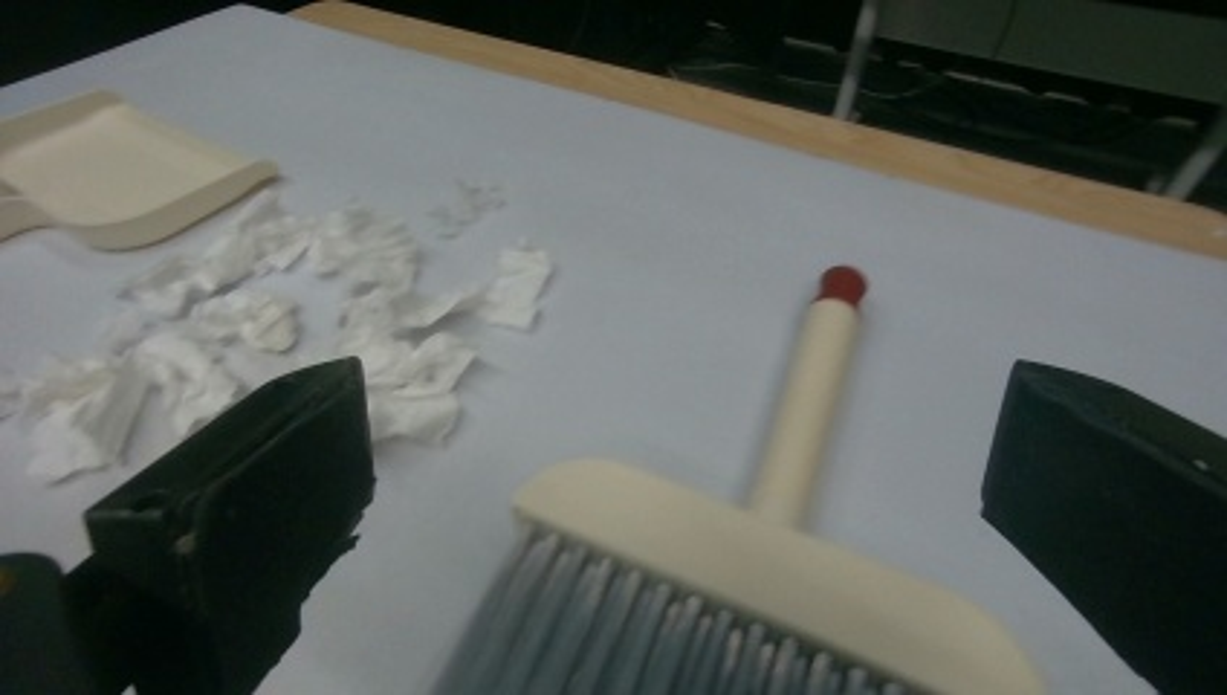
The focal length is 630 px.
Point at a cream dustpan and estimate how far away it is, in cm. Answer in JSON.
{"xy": [108, 175], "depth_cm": 37.4}
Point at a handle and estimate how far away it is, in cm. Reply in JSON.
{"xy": [782, 493], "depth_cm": 22.4}
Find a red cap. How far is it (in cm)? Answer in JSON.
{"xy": [840, 285], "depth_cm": 28.2}
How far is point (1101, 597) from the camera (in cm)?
7.0
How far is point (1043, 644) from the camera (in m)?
0.194
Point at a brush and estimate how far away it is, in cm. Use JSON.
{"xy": [667, 592], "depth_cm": 19.1}
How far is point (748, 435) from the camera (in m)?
0.249
